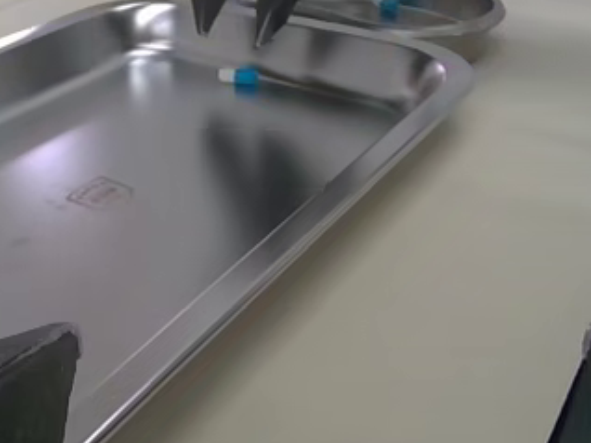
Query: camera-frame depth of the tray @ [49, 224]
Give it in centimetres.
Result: 25.8 cm
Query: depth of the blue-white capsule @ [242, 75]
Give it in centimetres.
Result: 36.2 cm
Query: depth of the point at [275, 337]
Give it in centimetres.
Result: 20.5 cm
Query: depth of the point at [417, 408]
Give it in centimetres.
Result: 18.4 cm
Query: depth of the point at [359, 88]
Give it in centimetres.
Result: 35.1 cm
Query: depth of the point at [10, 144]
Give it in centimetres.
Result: 31.1 cm
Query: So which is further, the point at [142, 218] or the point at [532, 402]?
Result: The point at [142, 218]
